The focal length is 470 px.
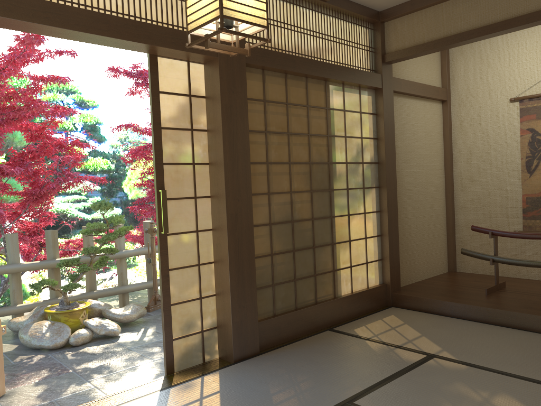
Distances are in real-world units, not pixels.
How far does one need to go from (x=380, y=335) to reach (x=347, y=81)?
229 cm

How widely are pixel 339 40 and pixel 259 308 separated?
258 cm

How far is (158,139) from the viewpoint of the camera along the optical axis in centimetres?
326

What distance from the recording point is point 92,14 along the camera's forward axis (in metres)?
2.77

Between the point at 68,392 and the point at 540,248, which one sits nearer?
the point at 68,392

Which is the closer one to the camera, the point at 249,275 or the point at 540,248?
the point at 249,275

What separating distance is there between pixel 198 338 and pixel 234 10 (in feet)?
8.27

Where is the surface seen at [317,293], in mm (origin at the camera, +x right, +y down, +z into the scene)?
(419, 811, 4195)

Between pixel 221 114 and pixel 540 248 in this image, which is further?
pixel 540 248

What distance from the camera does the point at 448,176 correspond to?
5.71 m

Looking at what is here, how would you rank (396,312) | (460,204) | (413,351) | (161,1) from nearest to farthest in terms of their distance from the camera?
(161,1) → (413,351) → (396,312) → (460,204)

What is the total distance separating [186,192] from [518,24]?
118 inches

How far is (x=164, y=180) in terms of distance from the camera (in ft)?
10.8

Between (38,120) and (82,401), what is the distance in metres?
6.76

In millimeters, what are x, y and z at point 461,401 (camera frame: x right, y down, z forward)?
(1089, 1131, 2671)

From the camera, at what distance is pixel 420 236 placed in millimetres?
5345

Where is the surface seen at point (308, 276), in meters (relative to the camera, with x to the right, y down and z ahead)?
(0.33, 0.64, 4.11)

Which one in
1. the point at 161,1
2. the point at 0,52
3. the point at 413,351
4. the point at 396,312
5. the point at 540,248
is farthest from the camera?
the point at 0,52

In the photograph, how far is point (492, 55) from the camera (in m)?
5.32

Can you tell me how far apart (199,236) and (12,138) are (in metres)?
6.38

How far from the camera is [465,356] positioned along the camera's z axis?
3.34 meters

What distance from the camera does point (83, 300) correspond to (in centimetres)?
521

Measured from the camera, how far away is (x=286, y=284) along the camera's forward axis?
3.94 m
